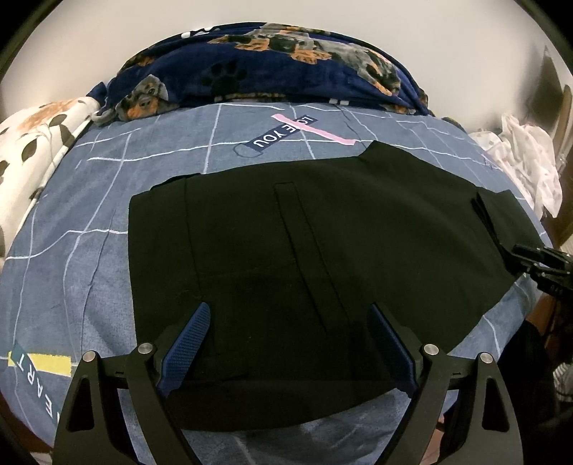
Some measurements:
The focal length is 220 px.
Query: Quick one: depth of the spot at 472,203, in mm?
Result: 234 mm
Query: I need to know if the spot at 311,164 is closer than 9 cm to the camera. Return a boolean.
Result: false
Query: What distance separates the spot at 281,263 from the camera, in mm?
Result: 138 mm
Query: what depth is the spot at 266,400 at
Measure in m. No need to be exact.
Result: 0.09 m
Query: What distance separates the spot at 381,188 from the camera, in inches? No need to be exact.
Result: 7 in
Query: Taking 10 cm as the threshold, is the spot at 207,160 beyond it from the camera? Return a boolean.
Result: true
